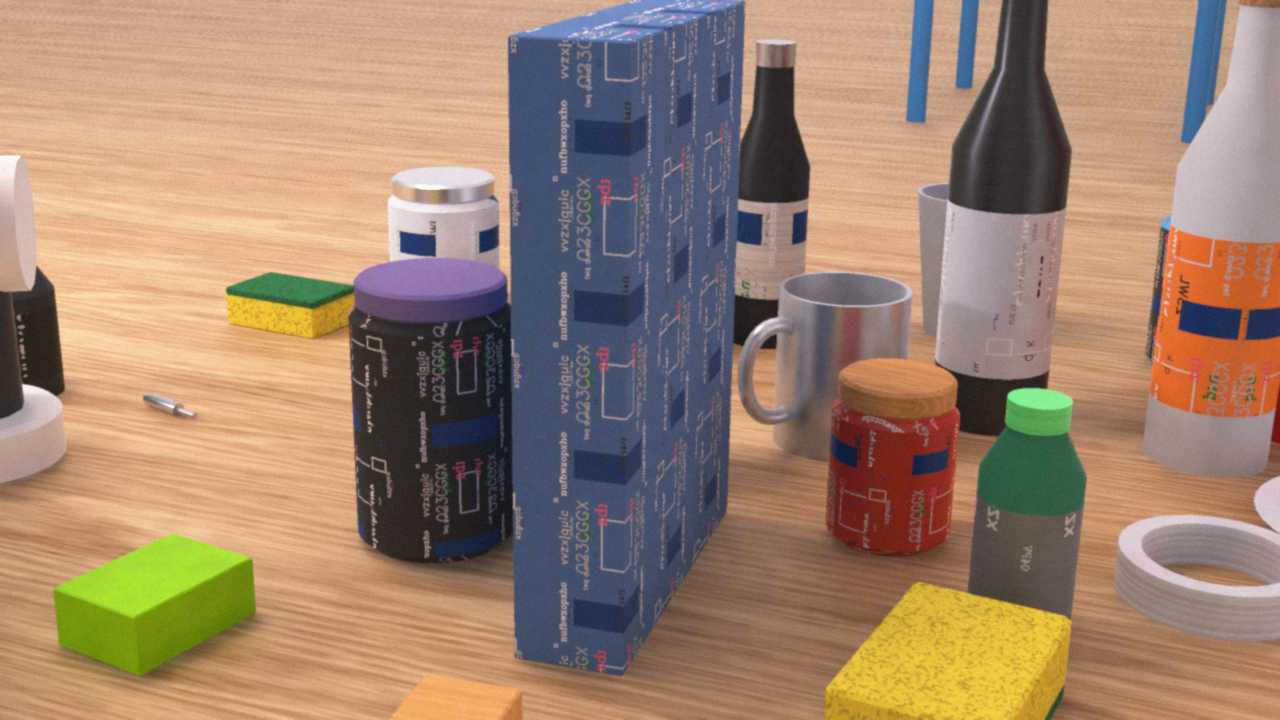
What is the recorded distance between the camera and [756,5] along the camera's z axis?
3928 millimetres

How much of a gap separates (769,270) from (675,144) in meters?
0.479

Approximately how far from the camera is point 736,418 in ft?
3.446

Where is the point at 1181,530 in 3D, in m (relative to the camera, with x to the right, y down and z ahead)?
(0.293, 0.092, 0.837)

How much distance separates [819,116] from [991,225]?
131.6 centimetres

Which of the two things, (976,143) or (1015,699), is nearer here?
(1015,699)

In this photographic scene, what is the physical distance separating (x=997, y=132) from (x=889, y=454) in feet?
0.859

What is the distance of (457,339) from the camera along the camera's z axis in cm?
78.8

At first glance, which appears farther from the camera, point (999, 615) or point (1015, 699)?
point (999, 615)

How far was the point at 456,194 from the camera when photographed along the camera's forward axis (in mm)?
1213

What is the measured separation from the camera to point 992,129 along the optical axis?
0.975 m

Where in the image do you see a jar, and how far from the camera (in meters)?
(432, 408), 0.796 meters

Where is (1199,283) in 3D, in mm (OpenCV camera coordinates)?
(338, -46, 936)

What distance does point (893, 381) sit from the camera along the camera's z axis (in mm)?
834

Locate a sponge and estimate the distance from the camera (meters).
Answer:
(290, 305), 1.204 meters

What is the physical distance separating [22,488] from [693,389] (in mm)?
418

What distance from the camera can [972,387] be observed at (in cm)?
102.0

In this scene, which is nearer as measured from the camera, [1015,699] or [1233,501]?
[1015,699]

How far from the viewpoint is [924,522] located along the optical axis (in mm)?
837
